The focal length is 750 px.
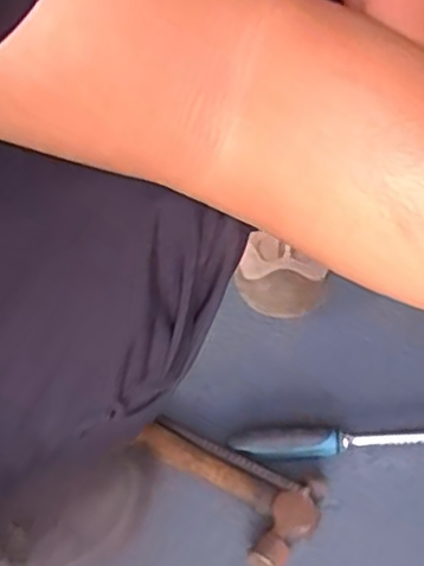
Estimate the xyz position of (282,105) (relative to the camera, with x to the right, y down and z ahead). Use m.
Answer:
(0.025, -0.062, 0.263)

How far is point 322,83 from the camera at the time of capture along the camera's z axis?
0.257 m

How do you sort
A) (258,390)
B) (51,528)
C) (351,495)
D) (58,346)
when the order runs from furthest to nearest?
1. (258,390)
2. (351,495)
3. (51,528)
4. (58,346)

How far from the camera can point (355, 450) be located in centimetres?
69.1

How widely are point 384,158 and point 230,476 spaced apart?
1.499 feet

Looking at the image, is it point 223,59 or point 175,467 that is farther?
point 175,467

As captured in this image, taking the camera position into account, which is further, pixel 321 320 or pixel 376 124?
pixel 321 320

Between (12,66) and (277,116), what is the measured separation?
8.9cm

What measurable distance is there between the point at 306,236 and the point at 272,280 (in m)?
0.506

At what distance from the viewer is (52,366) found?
348 millimetres

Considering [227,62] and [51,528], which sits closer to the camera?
[227,62]

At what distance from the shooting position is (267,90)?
0.263 m

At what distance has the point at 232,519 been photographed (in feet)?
2.108

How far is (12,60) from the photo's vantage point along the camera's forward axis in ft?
0.775

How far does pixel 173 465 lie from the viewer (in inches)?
26.48

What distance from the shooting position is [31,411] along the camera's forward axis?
0.350 m

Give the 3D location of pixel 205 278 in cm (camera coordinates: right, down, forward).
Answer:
(-0.3, -0.2, 35.3)

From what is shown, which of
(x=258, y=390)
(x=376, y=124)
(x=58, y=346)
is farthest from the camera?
(x=258, y=390)

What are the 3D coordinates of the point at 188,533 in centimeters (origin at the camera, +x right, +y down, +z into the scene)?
(-1.9, 21.1, 63.5)

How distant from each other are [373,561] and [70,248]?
41.5 centimetres

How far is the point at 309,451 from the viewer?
66.1 centimetres

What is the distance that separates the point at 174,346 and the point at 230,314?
1.475ft

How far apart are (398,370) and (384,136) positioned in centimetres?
51.4
